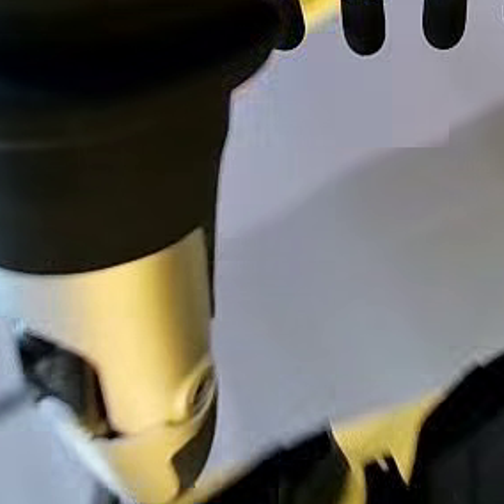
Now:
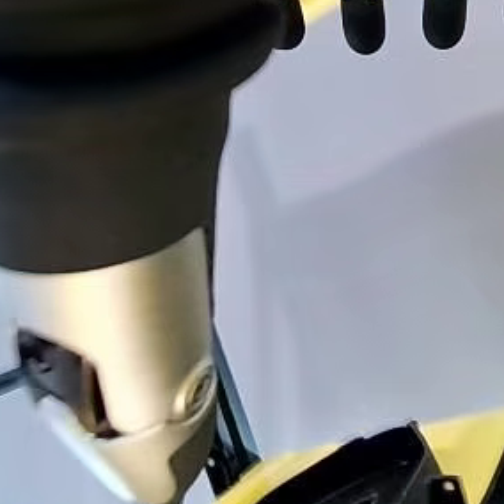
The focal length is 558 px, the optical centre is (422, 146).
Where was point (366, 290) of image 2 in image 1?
[299, 343]
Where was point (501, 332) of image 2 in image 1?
[431, 362]
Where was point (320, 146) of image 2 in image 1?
[237, 209]
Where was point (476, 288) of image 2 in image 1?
[403, 324]
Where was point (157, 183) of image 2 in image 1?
on the gripper
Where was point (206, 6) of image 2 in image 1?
on the gripper
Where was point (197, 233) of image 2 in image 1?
on the gripper
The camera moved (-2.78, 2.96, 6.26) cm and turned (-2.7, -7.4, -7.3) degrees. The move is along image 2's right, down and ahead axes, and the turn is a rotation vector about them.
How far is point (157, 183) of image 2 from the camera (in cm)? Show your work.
Same point in image 1: it moves with the camera, so can't triangulate
Depth by eye ≈ 6.2 cm
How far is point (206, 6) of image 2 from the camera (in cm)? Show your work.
Same point in image 1: it moves with the camera, so can't triangulate
Depth by eye ≈ 5.7 cm
